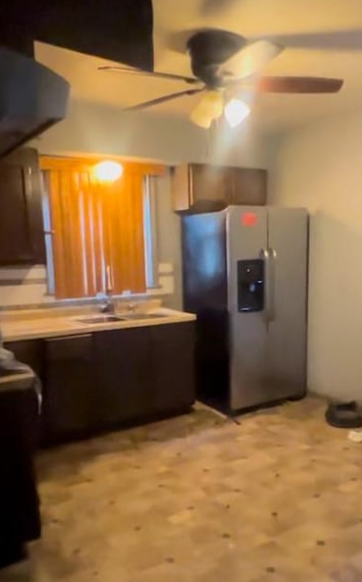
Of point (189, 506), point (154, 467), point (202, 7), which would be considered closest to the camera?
point (202, 7)

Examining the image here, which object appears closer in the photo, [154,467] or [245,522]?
[245,522]

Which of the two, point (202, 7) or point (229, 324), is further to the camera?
point (229, 324)

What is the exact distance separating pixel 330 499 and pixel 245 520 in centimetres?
52

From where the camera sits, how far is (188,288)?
14.5 ft

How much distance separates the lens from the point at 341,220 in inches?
162

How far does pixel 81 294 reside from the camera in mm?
4050

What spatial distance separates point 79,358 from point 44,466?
736 millimetres

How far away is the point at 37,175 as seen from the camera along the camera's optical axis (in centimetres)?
354

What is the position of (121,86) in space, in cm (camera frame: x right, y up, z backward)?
(-38, 130, -334)

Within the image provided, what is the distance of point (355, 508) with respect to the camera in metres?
2.59

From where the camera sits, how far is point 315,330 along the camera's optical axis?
14.5 feet

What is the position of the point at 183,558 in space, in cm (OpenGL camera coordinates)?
(1, -121, -224)

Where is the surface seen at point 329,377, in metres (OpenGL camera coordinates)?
(1.29, -0.76, -4.33)

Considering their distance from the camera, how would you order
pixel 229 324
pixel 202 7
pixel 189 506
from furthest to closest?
pixel 229 324, pixel 189 506, pixel 202 7

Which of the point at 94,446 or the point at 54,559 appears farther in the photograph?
the point at 94,446

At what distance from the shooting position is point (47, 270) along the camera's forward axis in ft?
12.8

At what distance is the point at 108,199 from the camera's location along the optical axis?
162 inches

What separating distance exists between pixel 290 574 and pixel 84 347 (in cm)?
200

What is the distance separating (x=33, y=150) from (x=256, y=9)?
188cm

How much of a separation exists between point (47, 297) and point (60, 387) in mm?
771

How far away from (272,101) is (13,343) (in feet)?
8.01

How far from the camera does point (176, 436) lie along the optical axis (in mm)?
3670
